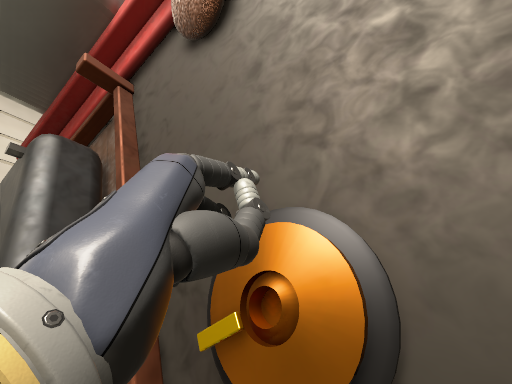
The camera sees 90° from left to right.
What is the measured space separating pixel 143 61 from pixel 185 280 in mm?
1136

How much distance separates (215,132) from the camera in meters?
0.600

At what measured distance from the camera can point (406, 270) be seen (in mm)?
298

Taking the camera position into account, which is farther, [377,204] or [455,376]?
[377,204]

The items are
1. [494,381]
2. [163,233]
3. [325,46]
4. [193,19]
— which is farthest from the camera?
[193,19]

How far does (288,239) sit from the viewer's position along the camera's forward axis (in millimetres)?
354

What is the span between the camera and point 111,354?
2.47 inches

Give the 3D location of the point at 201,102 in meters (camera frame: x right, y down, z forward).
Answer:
(-0.145, -0.239, 0.680)

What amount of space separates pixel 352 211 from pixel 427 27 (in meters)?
0.300

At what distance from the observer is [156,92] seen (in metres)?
0.867

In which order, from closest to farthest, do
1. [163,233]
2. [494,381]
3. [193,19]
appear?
[163,233] < [494,381] < [193,19]

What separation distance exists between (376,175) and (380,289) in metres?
0.150

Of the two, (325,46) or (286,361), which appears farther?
(325,46)

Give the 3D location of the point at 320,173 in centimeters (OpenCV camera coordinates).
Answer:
(10.2, -2.9, 40.5)

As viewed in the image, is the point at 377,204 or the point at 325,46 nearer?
the point at 377,204

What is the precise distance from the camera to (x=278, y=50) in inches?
22.26

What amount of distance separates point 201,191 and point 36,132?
1492 mm

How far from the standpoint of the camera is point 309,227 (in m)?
0.364

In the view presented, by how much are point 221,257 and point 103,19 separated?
130.4 cm

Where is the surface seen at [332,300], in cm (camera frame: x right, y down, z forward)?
(8.8, 12.5, 29.4)

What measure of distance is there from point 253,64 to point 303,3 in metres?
0.167

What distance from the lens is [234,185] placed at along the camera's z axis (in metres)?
0.180

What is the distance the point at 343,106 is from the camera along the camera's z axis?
0.421 metres
